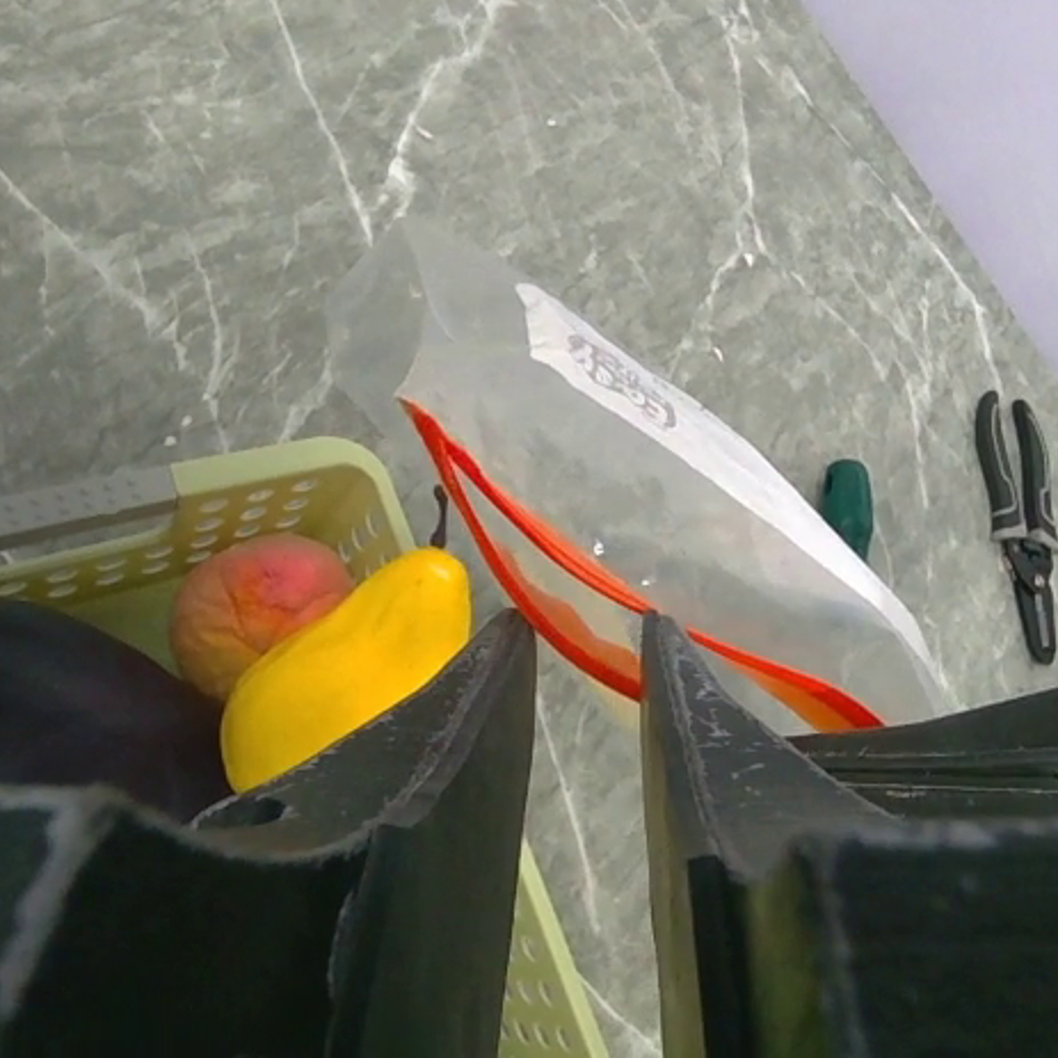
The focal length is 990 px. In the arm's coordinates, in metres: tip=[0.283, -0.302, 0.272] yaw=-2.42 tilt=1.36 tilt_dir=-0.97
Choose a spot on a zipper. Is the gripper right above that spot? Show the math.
Zipper: pixel (572, 563)
Where the gripper would land: (260, 825)
Gap right in the picture ≈ 0.000 m
Gap up in the picture ≈ 0.013 m
Picture right, in the arm's axes = (cos(yaw), sin(yaw)) = (cos(-2.42), sin(-2.42)) = (-0.751, -0.661)
Picture up, in the arm's axes = (-sin(yaw), cos(yaw)) = (0.661, -0.751)
Move = gap right * picture right + gap up * picture up = 0.000 * (-0.751, -0.661) + 0.013 * (0.661, -0.751) = (0.009, -0.010) m
Target = tip + move = (0.283, -0.302) + (0.009, -0.010) = (0.292, -0.312) m
Distance to move = sqrt(0.009^2 + (-0.010)^2) = 0.013 m
Lined up (within 0.02 m)? 0.013 < 0.02, so yes
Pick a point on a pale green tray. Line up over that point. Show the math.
Pale green tray: pixel (7, 535)
Where the gripper would land: (260, 825)
Gap right in the picture ≈ -0.093 m
Gap up in the picture ≈ 0.059 m
Picture right, in the arm's axes = (cos(yaw), sin(yaw)) = (cos(-2.42), sin(-2.42)) = (-0.751, -0.661)
Picture up, in the arm's axes = (-sin(yaw), cos(yaw)) = (0.661, -0.751)
Move = gap right * picture right + gap up * picture up = -0.093 * (-0.751, -0.661) + 0.059 * (0.661, -0.751) = (0.109, 0.017) m
Target = tip + move = (0.283, -0.302) + (0.109, 0.017) = (0.392, -0.285) m
Distance to move = sqrt(0.109^2 + 0.017^2) = 0.110 m
Lined up already (within 0.02 m)? 0.110 >= 0.02, so no
